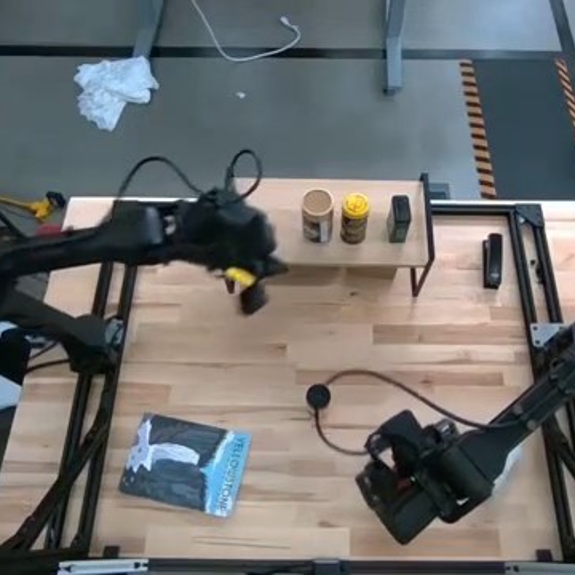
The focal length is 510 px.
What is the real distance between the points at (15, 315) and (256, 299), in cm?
36.1
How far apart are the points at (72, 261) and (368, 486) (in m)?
0.517
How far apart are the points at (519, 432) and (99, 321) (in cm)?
73.2
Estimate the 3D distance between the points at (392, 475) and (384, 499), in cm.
3.6
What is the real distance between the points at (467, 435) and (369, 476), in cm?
19.0
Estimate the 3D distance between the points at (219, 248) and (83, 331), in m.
0.330
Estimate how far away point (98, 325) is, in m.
0.931
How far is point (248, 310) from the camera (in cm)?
77.8
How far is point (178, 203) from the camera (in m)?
0.718
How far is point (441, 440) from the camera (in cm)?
78.4
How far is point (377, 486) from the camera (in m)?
0.738
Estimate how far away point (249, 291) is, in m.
0.770
